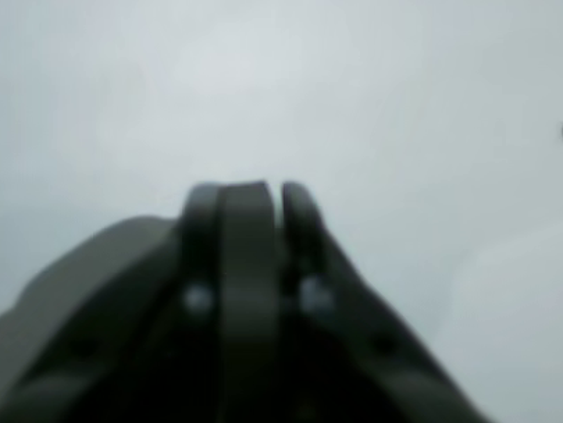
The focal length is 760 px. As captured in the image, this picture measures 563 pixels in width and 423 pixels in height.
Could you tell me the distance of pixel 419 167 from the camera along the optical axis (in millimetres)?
147

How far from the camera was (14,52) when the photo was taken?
0.127 m

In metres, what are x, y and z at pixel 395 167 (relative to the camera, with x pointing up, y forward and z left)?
(0.008, 0.146, -0.021)

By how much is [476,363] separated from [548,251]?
2.7 centimetres

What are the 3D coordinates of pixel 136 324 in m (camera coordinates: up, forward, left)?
(-0.013, 0.087, 0.017)

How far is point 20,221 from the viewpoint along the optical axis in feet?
0.414

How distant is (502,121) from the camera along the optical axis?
0.501 ft

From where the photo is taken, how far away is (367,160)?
144 millimetres

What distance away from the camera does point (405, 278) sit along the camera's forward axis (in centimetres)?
14.6

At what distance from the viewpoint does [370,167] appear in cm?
14.4

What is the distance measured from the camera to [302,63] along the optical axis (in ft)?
0.463

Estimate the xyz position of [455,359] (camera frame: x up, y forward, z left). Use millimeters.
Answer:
(-29, 148, -34)

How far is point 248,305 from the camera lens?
0.094m

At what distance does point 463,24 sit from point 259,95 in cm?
4.4

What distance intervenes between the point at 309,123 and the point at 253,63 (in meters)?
0.015
